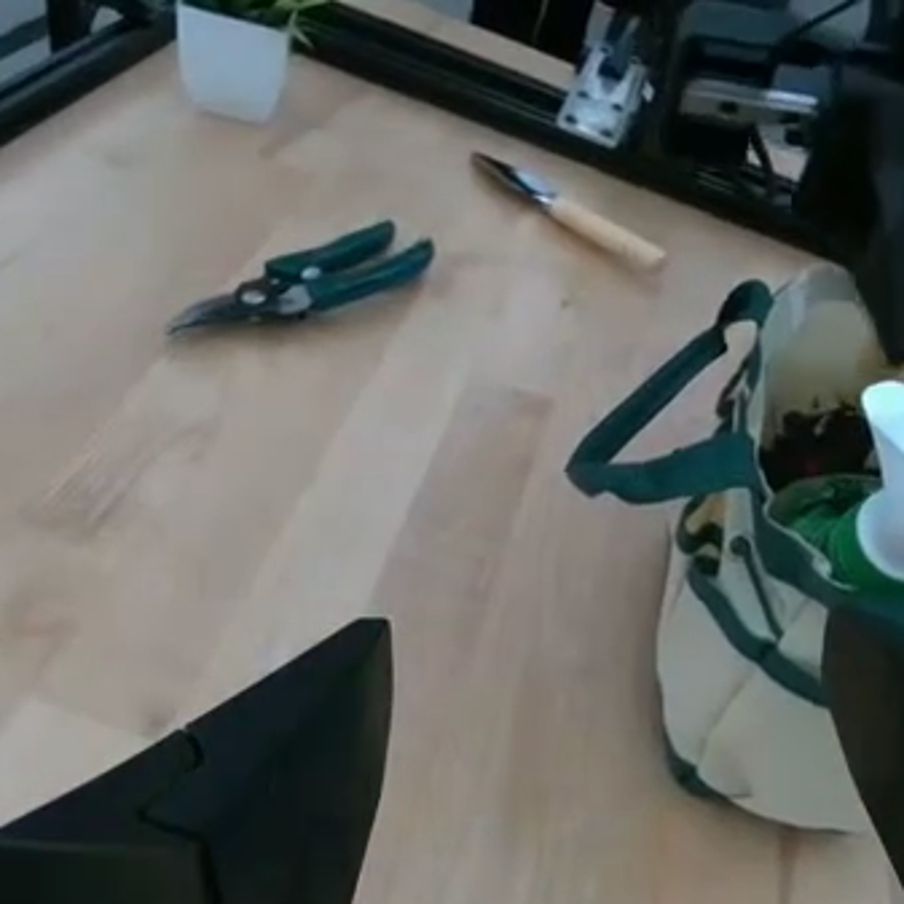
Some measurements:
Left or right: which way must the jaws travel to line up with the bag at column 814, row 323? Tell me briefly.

Right for the bag.

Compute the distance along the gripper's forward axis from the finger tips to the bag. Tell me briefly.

The bag is 22.4cm ahead.

